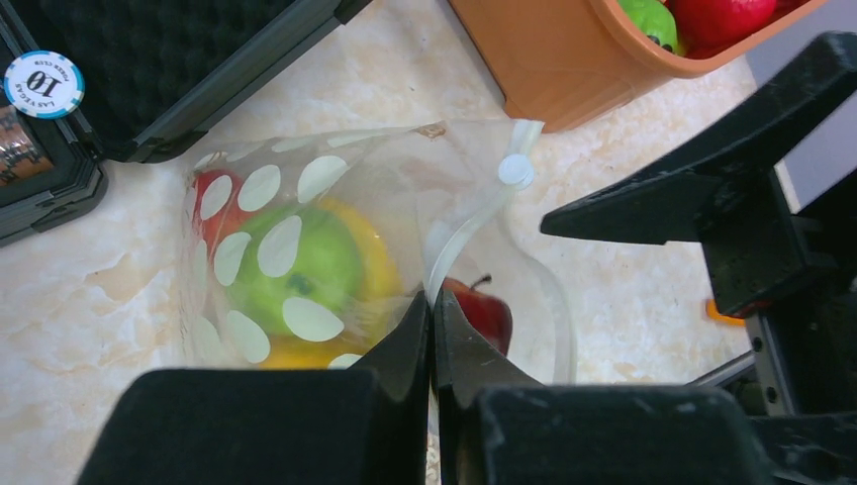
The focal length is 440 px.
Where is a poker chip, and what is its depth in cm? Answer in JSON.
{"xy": [42, 80], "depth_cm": 25.2}
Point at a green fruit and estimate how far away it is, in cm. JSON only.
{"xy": [659, 24], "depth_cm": 32.7}
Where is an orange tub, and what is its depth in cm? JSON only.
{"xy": [569, 56], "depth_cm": 33.5}
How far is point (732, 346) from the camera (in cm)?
49.9
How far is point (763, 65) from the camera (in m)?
0.621
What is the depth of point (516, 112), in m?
0.429
